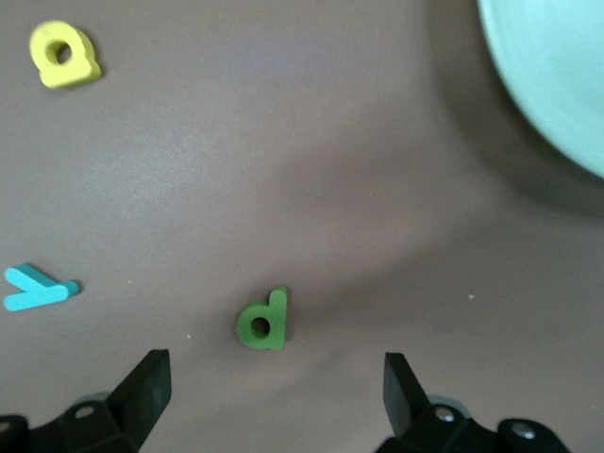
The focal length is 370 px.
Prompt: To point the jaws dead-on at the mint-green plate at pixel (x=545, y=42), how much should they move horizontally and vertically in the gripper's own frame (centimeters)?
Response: 11.3 cm to the right, 13.8 cm up

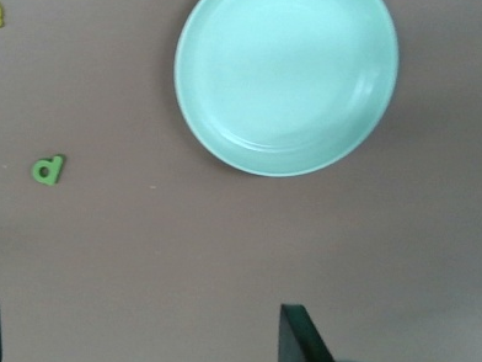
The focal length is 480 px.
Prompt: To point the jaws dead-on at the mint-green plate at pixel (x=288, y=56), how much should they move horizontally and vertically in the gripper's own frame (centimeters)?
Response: 11.8 cm to the right, 10.5 cm up

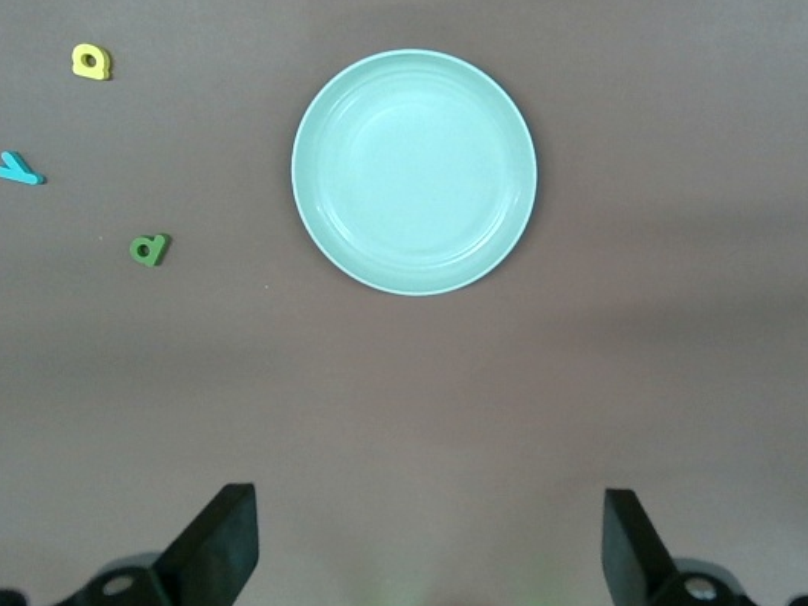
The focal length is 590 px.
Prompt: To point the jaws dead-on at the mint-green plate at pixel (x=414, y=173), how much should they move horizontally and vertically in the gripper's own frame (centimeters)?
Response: 3.6 cm to the left, 11.5 cm up

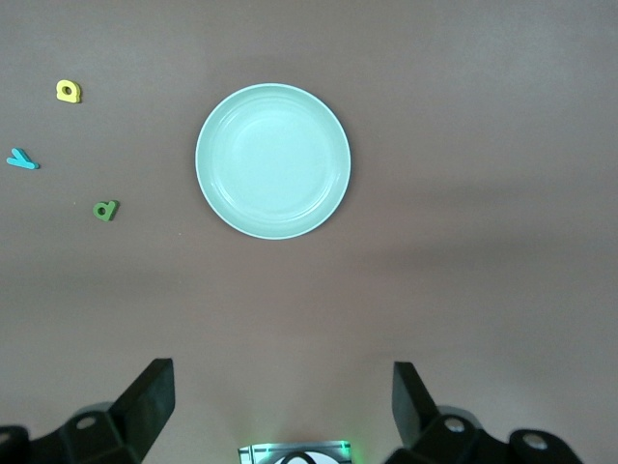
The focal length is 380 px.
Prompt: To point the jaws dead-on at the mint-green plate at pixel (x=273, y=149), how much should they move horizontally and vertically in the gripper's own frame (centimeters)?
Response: 3.6 cm to the left, 13.1 cm up

